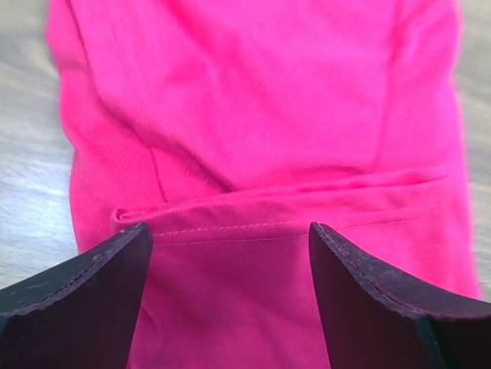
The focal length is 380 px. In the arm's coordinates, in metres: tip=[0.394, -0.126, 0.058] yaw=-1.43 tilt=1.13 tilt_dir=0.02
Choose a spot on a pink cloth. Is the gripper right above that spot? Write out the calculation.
Pink cloth: pixel (253, 96)
Where the gripper would land: (222, 235)
Error right in the picture ≈ 0.016 m
Error up in the picture ≈ 0.069 m
Picture right, in the arm's axes = (cos(yaw), sin(yaw)) = (cos(-1.43), sin(-1.43)) = (0.140, -0.990)
Picture up, in the arm's axes = (-sin(yaw), cos(yaw)) = (0.990, 0.140)
Move = error right * picture right + error up * picture up = 0.016 * (0.140, -0.990) + 0.069 * (0.990, 0.140) = (0.071, -0.006) m
Target = tip + move = (0.394, -0.126) + (0.071, -0.006) = (0.465, -0.132) m
Distance to move = sqrt(0.071^2 + (-0.006)^2) = 0.071 m
Lined up (within 0.02 m)? 0.071 >= 0.02, so no
